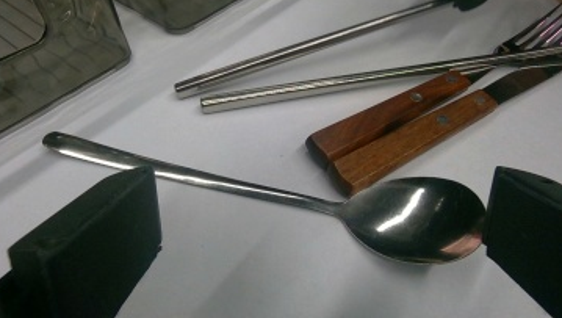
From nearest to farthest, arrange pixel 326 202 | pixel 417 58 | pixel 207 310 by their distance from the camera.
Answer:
pixel 207 310 < pixel 326 202 < pixel 417 58

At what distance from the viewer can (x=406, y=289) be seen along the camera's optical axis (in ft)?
0.402

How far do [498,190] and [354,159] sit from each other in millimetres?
65

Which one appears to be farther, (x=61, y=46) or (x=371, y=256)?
(x=61, y=46)

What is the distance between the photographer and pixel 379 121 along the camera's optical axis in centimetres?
15.6

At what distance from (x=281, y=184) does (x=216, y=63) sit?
0.286ft

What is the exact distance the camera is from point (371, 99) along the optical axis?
0.588ft

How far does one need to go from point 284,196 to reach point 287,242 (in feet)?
0.063

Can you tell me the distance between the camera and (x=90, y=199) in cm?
6.8

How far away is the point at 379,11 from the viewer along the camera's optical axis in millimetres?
231

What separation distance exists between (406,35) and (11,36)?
236 millimetres

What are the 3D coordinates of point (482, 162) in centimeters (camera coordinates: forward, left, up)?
(15.7, -9.5, -0.1)

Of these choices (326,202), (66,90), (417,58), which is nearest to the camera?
(326,202)

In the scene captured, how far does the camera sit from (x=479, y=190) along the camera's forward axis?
14.8cm

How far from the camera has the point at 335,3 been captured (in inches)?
9.22

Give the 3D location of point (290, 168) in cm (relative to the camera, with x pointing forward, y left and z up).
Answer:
(15.2, -0.4, -0.4)

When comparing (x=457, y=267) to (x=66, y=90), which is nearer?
(x=457, y=267)

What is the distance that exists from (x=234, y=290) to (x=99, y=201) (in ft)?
0.225

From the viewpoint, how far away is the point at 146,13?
211 millimetres

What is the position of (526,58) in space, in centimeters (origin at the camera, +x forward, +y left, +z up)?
(19.6, -14.6, 6.0)

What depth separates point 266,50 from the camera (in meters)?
0.201

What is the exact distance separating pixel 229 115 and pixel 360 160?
0.228ft

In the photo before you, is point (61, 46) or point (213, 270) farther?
point (61, 46)
